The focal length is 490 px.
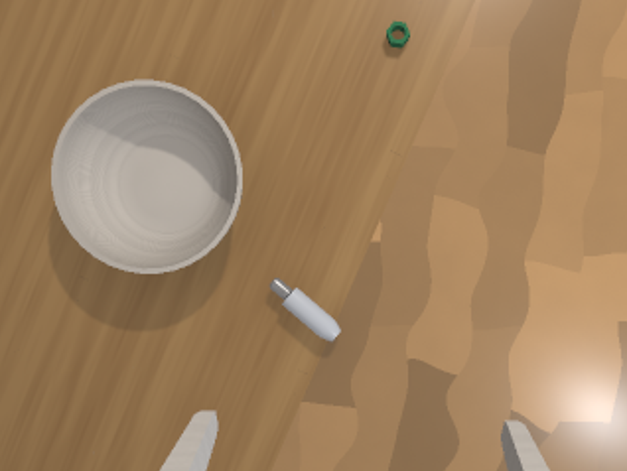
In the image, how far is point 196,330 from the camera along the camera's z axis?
12.58 inches

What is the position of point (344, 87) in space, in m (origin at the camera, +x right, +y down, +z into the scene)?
(0.021, -0.092, 0.315)

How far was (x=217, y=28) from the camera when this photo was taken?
32.6 cm

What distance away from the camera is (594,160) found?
29.6 centimetres

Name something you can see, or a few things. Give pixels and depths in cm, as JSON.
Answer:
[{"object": "bowl", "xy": [146, 176], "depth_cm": 32.3}, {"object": "nut", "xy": [401, 28], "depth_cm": 30.9}, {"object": "plug", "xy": [306, 310], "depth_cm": 29.8}]

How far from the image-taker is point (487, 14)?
1.009 feet

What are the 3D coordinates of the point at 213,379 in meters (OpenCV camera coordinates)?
(-0.064, 0.095, 0.317)

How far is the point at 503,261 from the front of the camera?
0.984ft

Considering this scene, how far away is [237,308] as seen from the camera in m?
0.32

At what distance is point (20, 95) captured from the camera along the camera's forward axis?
0.34 m

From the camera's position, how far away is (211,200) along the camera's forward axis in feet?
1.04
